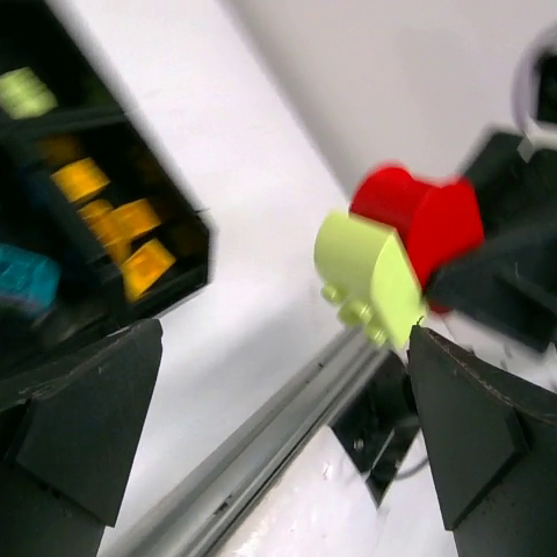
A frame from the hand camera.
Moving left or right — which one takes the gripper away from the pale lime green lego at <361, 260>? left
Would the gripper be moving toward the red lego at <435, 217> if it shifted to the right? yes
